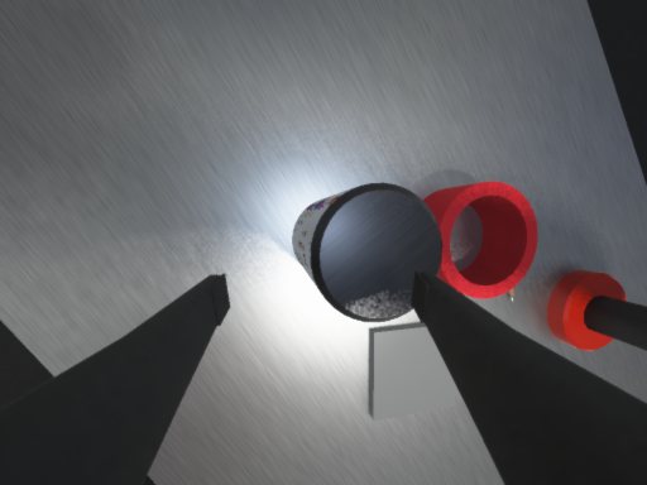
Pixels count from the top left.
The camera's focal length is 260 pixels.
Operator: From where this photo was taken, how far away is the tile @ (407, 373) in centimeters? Roughly is fine. Number only.
Robot: 26
Operator: Give me the range from the camera to the point at (451, 273). I need it in centimeters. Roughly is fine. Number only.
Robot: 21
Operator: camera to the can @ (368, 249) distance pls
I need it in centimeters. Roughly is fine. Number only.
Robot: 13
Operator: In this picture, how far from the camera is the point at (396, 176) in centimeters? Roughly is fine. Number only.
Robot: 25
